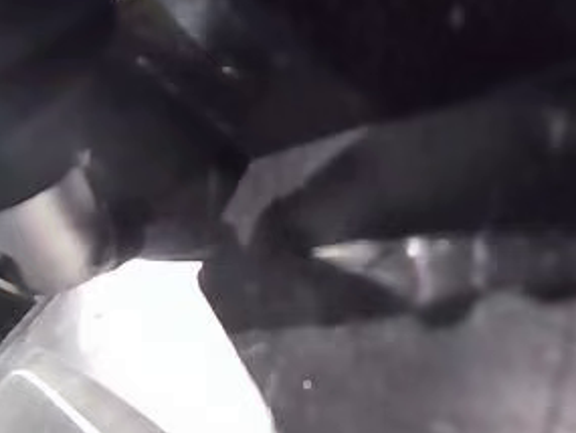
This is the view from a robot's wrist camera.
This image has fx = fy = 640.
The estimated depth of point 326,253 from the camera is 9.1 centimetres.
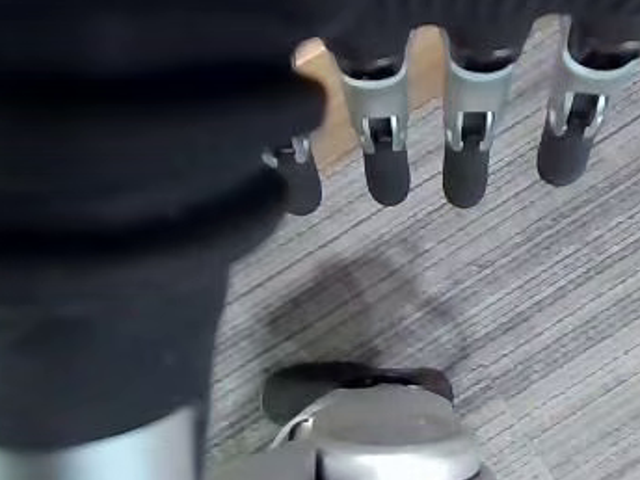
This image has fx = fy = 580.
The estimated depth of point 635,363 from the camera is 53.1 centimetres.
